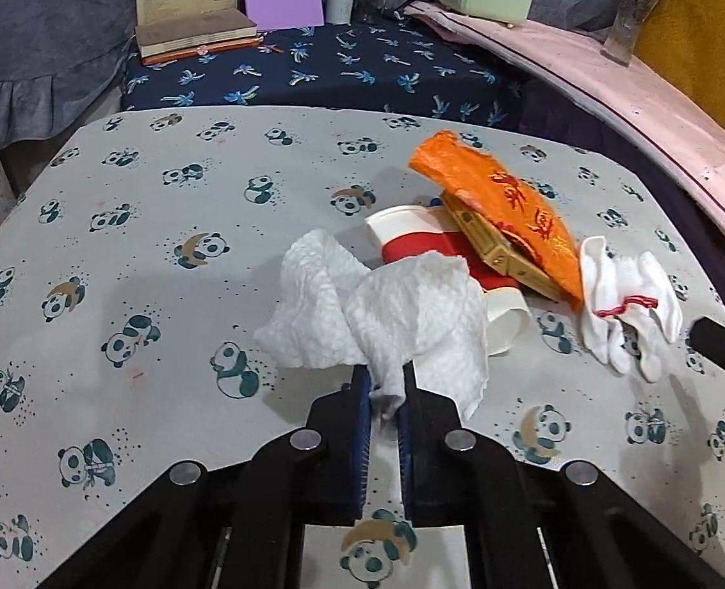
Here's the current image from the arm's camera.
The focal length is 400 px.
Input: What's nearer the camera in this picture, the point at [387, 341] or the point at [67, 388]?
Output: point at [387, 341]
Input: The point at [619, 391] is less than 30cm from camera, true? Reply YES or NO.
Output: YES
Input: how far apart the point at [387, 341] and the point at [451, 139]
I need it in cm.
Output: 13.8
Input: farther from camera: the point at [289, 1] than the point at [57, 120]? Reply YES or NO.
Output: YES
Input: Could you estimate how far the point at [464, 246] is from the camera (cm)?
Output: 20.6
